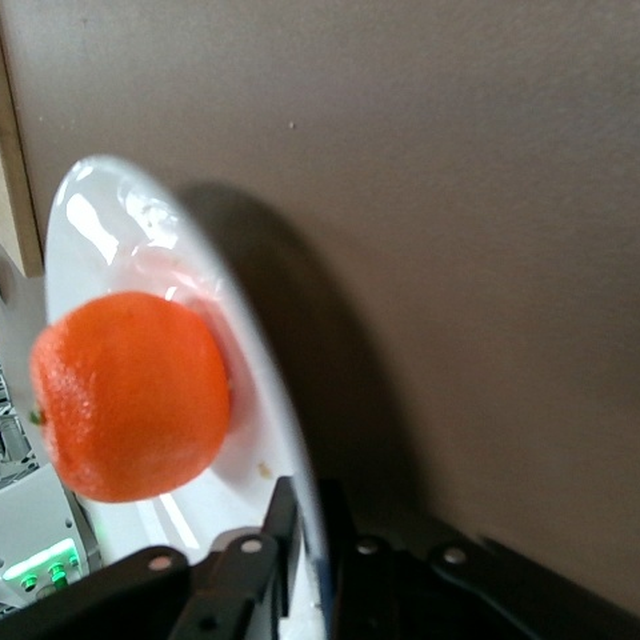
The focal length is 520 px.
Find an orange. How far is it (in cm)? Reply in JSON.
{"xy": [128, 376], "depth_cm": 15.3}
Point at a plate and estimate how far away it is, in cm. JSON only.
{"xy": [120, 234], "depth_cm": 20.3}
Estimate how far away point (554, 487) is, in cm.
10.1
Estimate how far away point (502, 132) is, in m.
0.09
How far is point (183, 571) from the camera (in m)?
0.11
